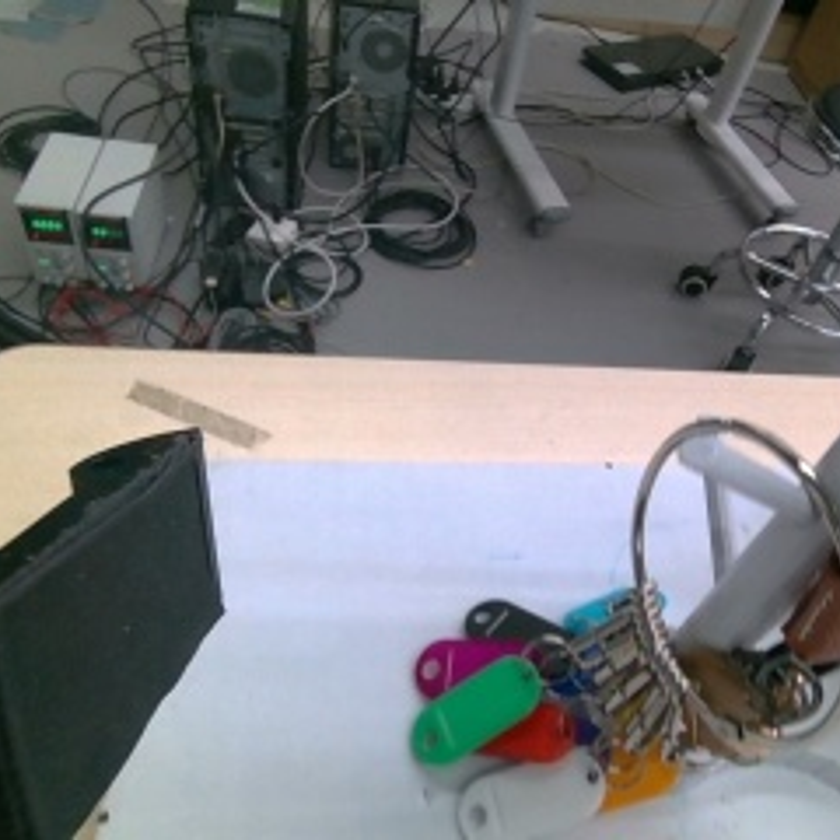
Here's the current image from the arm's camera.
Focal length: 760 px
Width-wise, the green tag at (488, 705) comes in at 1.9 centimetres.
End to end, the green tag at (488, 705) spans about 4.8 centimetres.
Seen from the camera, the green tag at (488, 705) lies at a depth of 25.3 centimetres.
